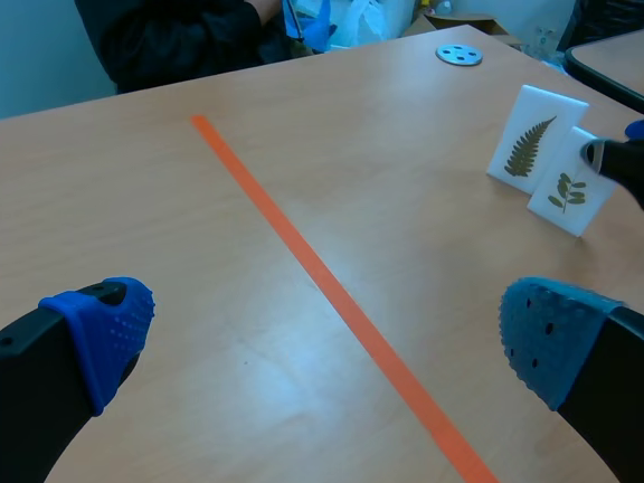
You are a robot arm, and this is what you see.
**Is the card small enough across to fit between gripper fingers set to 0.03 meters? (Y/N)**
N

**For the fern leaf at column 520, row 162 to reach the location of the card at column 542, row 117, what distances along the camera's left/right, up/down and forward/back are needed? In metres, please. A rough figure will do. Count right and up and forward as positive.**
0.00, 0.04, -0.04

